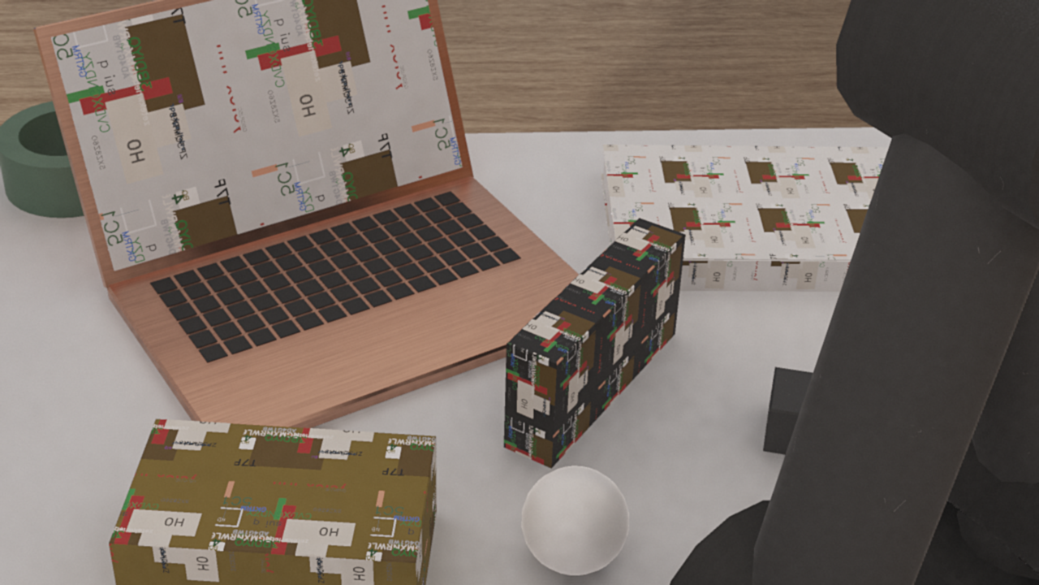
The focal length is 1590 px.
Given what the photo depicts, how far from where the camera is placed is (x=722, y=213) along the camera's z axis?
1.27 meters

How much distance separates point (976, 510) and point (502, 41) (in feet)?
8.25

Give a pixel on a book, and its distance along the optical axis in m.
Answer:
(747, 210), 1.280 m

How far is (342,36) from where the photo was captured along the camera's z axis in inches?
49.97

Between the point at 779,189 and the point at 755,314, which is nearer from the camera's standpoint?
the point at 755,314

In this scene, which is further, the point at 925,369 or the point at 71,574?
the point at 71,574

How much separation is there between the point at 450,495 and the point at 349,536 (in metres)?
0.14

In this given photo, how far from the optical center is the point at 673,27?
3424 mm

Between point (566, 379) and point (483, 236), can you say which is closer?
point (566, 379)

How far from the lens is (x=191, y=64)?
1.21 m

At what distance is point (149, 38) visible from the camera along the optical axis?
1194 mm

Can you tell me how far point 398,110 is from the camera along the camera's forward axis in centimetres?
130.2

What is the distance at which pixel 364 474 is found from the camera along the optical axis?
0.96 metres

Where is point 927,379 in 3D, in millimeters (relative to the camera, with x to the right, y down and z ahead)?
(192, 41, 747)

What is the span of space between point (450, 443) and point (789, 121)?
214.7 centimetres

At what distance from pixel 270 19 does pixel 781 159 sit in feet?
1.44

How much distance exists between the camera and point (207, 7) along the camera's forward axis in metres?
1.21

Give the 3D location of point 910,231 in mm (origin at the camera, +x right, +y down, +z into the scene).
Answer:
(179, -28, 728)
